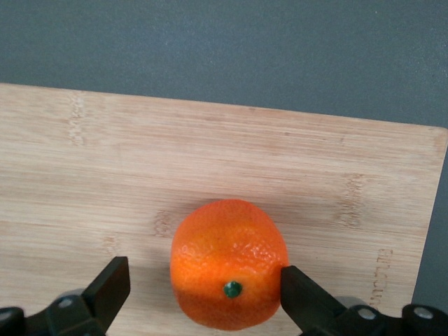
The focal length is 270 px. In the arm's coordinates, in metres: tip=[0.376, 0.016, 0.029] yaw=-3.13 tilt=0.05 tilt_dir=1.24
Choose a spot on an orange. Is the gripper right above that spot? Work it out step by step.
Orange: pixel (229, 255)
Going straight down, the gripper lands at: (209, 273)
Offset right in the image: about 0.013 m
Offset up in the image: about 0.026 m
Image right, in the arm's axes = (cos(yaw), sin(yaw)) = (cos(-3.13), sin(-3.13)) = (-1.000, -0.012)
Image up, in the arm's axes = (-sin(yaw), cos(yaw)) = (0.012, -1.000)
Move = offset right * image right + offset up * image up = 0.013 * (-1.000, -0.012) + 0.026 * (0.012, -1.000) = (-0.013, -0.026) m
Target = tip + move = (0.376, 0.016) + (-0.013, -0.026) = (0.363, -0.010) m
Distance to move = sqrt((-0.013)^2 + (-0.026)^2) = 0.029 m
Lined up (within 0.02 m)? 0.029 >= 0.02, so no
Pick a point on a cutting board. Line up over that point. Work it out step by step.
Cutting board: pixel (105, 171)
Going straight down, the gripper lands at: (209, 273)
Offset right in the image: about -0.068 m
Offset up in the image: about 0.061 m
Image right, in the arm's axes = (cos(yaw), sin(yaw)) = (cos(-3.13), sin(-3.13)) = (-1.000, -0.012)
Image up, in the arm's axes = (-sin(yaw), cos(yaw)) = (0.012, -1.000)
Move = offset right * image right + offset up * image up = -0.068 * (-1.000, -0.012) + 0.061 * (0.012, -1.000) = (0.069, -0.060) m
Target = tip + move = (0.376, 0.016) + (0.069, -0.060) = (0.445, -0.044) m
Distance to move = sqrt(0.069^2 + (-0.060)^2) = 0.091 m
Lined up already (within 0.02 m)? 0.091 >= 0.02, so no
